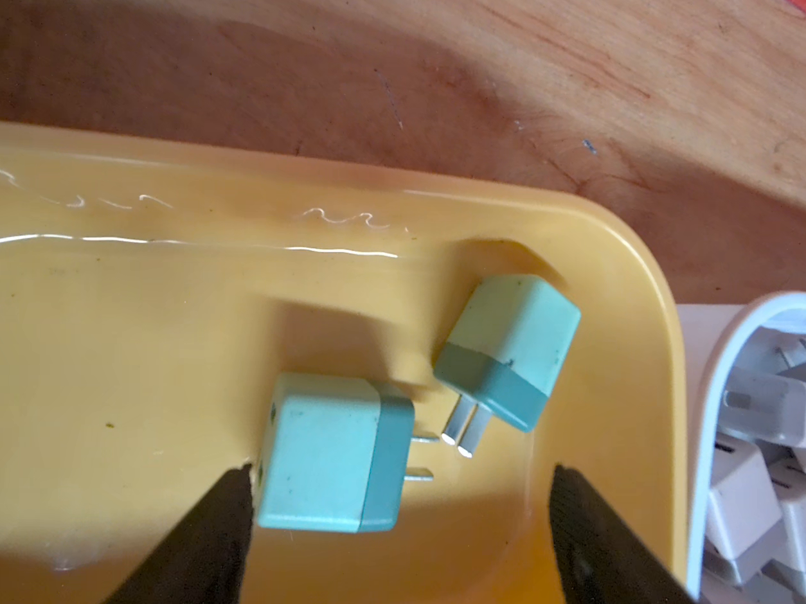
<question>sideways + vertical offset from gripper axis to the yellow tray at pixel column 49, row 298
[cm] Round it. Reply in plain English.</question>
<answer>11 cm to the left and 1 cm up to line up with the yellow tray.</answer>
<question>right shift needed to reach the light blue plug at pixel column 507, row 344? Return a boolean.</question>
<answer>True</answer>
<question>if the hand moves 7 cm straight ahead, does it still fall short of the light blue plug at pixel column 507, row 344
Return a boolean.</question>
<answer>False</answer>
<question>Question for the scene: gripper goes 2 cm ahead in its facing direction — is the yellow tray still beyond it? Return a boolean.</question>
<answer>True</answer>
